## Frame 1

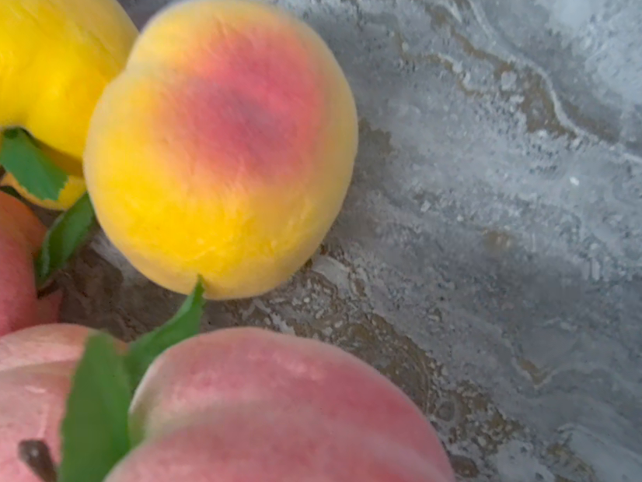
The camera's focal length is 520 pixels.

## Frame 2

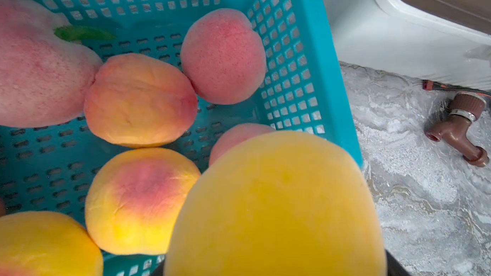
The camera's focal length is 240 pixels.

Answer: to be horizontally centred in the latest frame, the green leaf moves right.
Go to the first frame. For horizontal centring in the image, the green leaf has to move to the right.
